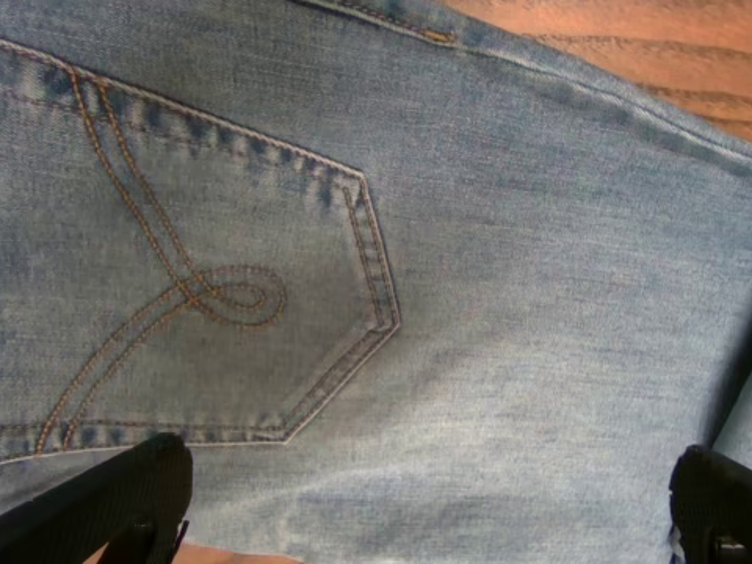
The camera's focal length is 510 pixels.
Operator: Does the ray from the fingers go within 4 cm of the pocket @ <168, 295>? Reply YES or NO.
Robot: NO.
